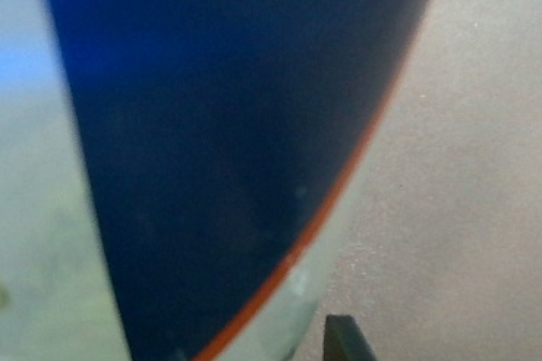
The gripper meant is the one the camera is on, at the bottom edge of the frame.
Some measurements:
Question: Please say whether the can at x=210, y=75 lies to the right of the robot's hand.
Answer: yes

